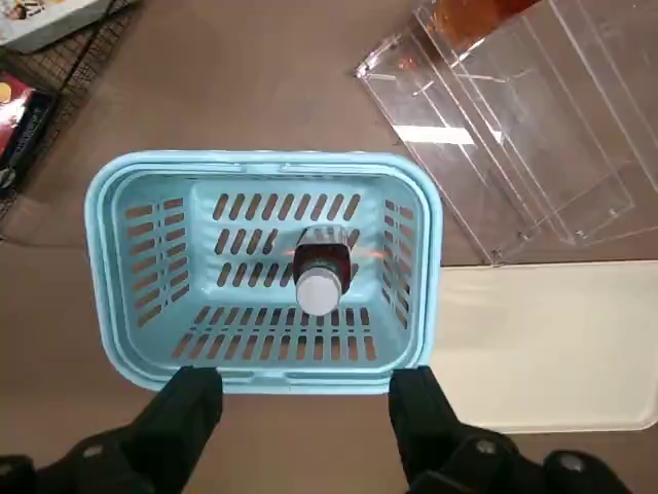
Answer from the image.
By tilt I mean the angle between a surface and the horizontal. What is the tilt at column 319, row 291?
4°.
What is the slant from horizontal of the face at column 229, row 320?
88°.
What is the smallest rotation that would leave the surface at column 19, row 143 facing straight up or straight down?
88°.
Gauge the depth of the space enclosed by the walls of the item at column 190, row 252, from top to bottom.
18.1 centimeters.
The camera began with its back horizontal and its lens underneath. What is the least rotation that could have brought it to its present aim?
12°.
